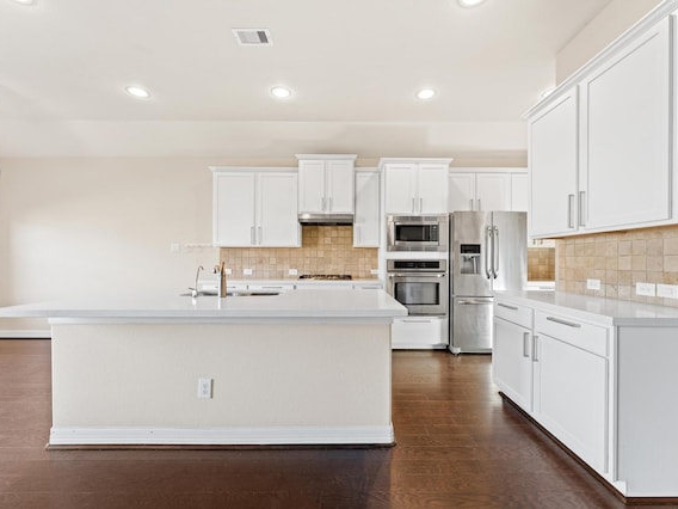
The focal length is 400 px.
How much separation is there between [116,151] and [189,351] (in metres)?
4.21

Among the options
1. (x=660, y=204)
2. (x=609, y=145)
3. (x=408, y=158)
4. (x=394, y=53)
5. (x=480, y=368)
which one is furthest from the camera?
(x=408, y=158)

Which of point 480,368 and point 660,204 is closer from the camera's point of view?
point 660,204

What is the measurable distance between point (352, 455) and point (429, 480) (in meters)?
0.47

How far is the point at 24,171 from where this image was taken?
5.72 metres

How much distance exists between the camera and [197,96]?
173 inches

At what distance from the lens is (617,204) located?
223 cm

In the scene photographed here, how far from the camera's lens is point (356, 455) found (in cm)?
237

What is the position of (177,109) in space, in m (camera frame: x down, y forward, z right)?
(-1.70, 4.71, -1.89)

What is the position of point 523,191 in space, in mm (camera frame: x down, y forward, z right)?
(-810, 5109, 2388)

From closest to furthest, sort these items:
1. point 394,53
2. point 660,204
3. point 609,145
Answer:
point 660,204, point 609,145, point 394,53

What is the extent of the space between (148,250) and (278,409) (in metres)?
4.05

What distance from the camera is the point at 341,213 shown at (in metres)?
5.11

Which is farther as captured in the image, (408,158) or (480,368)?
(408,158)

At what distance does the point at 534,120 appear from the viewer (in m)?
3.12

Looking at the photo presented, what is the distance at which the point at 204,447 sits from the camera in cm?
249

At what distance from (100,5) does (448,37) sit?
107 inches

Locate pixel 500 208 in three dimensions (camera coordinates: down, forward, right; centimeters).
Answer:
(-59, 511, 209)

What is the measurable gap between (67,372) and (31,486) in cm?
65

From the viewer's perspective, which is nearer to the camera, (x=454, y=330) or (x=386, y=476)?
(x=386, y=476)

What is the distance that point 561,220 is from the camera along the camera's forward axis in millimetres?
2770

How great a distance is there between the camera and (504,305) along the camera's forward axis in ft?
10.4

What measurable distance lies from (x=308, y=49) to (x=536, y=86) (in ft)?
7.78
